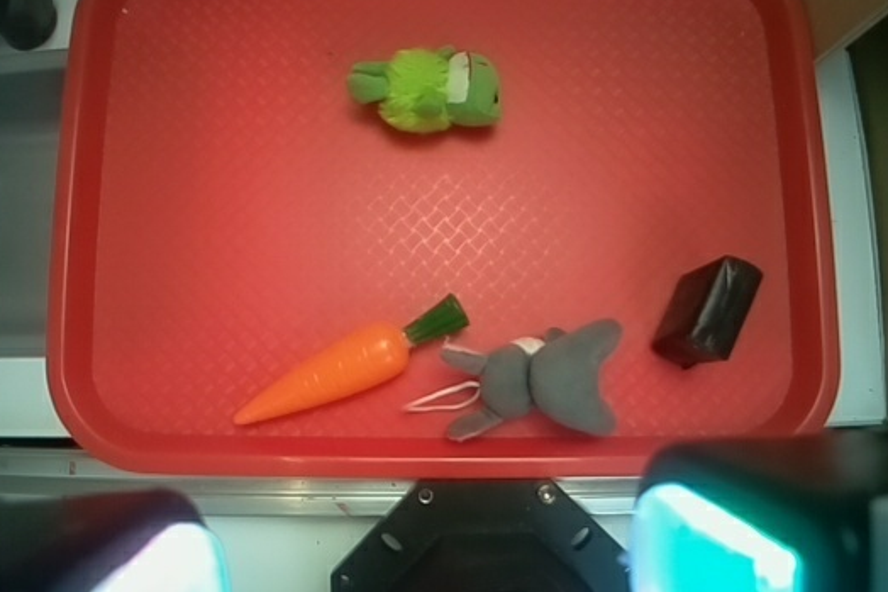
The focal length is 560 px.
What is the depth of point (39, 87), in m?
0.302
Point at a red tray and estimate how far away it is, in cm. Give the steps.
Pixel: (431, 438)
Edges: (56, 197), (826, 197)
Size in the image = 826 - 56 = 770 px
True size ≈ 40.6 cm
Depth = focal length · true size / size in the image = 560 · 40.6 / 770 = 29.5 cm
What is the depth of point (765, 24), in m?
0.310
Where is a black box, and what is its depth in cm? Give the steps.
Pixel: (705, 311)
Edges: (681, 368), (732, 256)
Size in the image = √((732 - 681)² + (368 - 256)²) = 123 px
True size ≈ 5.9 cm
Depth = focal length · true size / size in the image = 560 · 5.9 / 123 = 26.9 cm
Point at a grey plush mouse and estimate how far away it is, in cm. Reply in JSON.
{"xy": [539, 382], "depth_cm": 25.0}
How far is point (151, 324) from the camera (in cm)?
29.1
